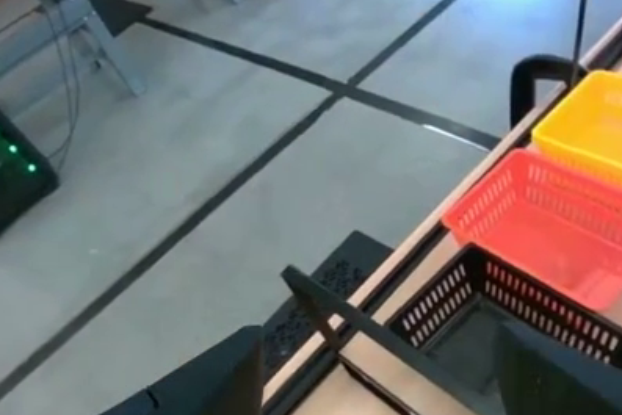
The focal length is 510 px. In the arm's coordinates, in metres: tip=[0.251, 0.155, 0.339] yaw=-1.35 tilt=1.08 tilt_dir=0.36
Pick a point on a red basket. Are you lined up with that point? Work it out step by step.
Red basket: pixel (561, 223)
Where the gripper would land if lowered vertically: below the picture
Offset right in the picture ≈ 0.142 m
Offset up in the picture ≈ 0.287 m
Picture right, in the arm's axes = (cos(yaw), sin(yaw)) = (cos(-1.35), sin(-1.35)) = (0.219, -0.976)
Picture up, in the arm's axes = (-sin(yaw), cos(yaw)) = (0.976, 0.219)
Move = offset right × picture right + offset up × picture up = 0.142 × (0.219, -0.976) + 0.287 × (0.976, 0.219) = (0.311, -0.076) m
Target = tip + move = (0.251, 0.155) + (0.311, -0.076) = (0.562, 0.079) m
Distance to move = √(0.311² + (-0.076)²) = 0.320 m
Lined up (within 0.02 m)? 0.320 ≥ 0.02, so no
